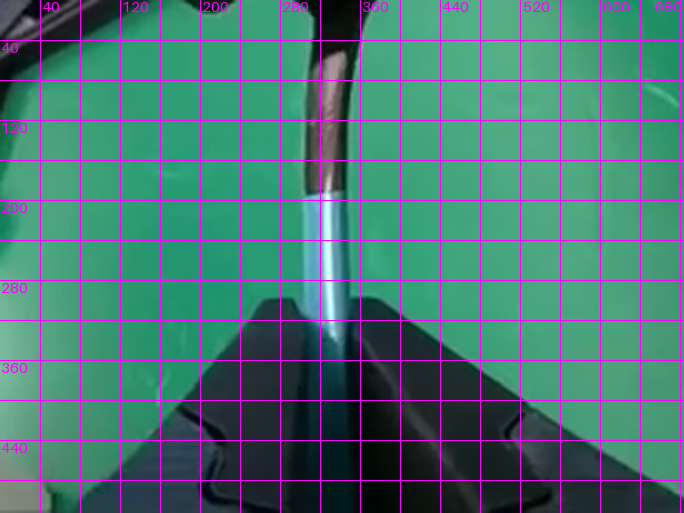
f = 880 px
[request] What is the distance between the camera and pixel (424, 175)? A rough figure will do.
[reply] about 33 centimetres
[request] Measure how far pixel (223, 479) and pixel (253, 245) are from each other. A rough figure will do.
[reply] about 29 centimetres
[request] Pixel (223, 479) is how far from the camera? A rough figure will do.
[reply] about 6 centimetres
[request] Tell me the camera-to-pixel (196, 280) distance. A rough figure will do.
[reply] about 36 centimetres
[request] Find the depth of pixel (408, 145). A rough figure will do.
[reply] about 34 centimetres
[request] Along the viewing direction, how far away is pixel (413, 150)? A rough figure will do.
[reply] about 33 centimetres
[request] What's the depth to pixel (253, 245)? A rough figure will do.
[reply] about 35 centimetres
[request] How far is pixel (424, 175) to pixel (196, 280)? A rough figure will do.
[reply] about 10 centimetres
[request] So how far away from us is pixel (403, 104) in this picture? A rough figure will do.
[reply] about 35 centimetres
